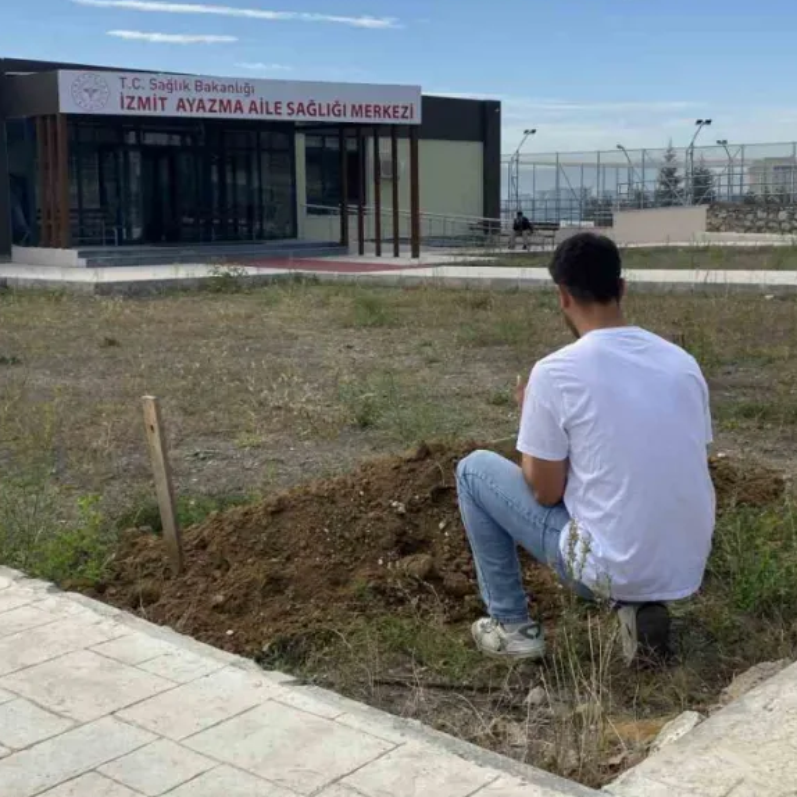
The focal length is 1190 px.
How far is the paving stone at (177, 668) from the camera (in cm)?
369.1
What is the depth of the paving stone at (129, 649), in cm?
385.2
